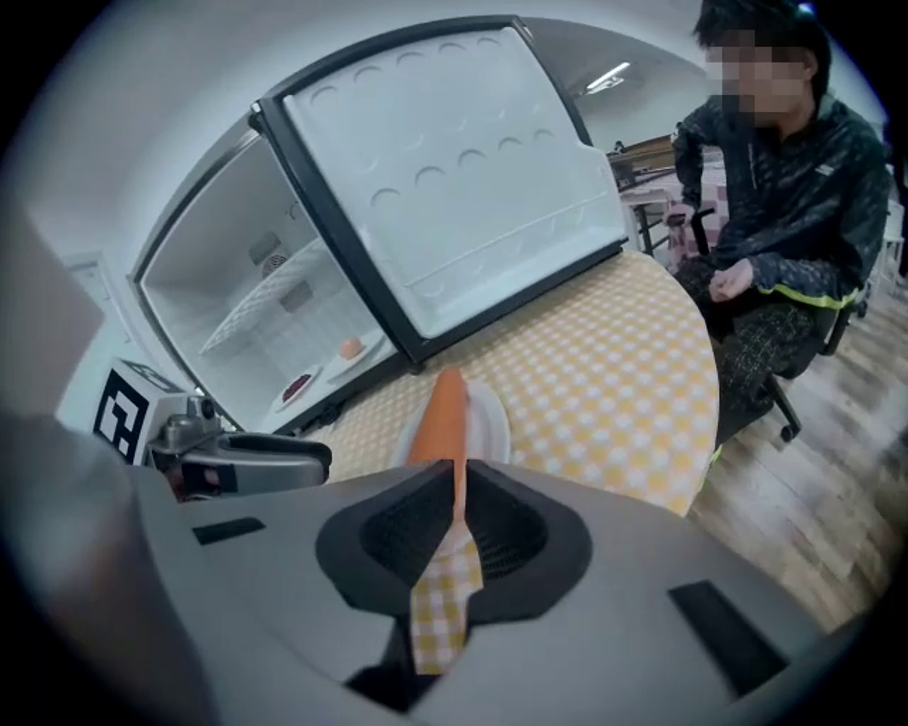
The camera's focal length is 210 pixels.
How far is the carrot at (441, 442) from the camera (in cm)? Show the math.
Actual size ≈ 4.3 cm
Edge pixels: (413, 442), (464, 443)
Apparent size = sqrt((464 - 413)^2 + (443 - 442)^2) = 51 px
Depth = focal length * actual size / apparent size = 210 * 4.3 / 51 = 17.7 cm
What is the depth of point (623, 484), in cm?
10.2
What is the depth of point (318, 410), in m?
0.353
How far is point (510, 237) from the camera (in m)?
0.264
